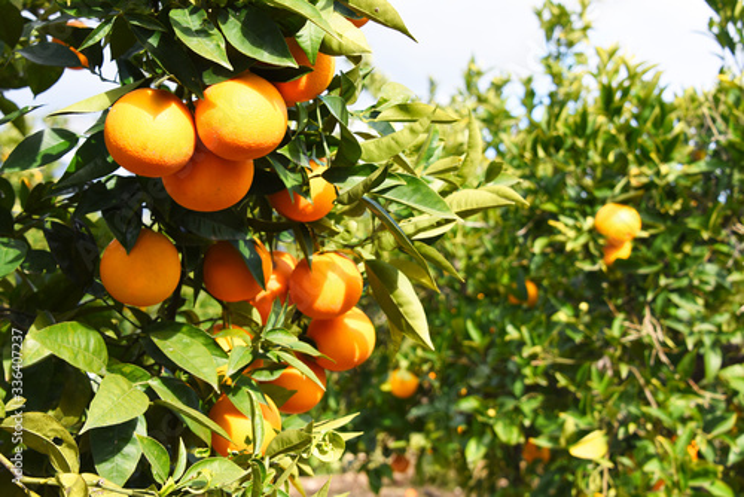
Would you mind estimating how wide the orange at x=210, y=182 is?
approximately 7.2 cm

